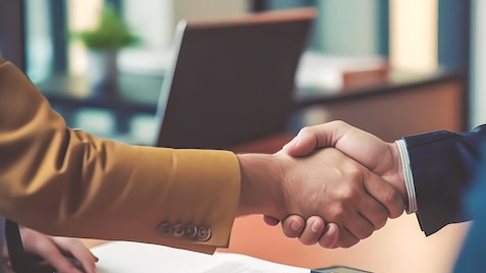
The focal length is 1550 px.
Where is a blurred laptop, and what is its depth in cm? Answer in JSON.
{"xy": [231, 78], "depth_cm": 247.0}
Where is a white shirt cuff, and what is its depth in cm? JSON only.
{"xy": [408, 176], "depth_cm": 168.6}
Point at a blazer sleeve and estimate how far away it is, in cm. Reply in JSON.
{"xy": [444, 172], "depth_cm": 165.7}
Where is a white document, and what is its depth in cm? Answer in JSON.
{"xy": [219, 272], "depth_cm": 156.9}
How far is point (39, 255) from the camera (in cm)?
156.4
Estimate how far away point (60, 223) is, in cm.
144.7
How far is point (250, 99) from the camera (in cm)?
254.2
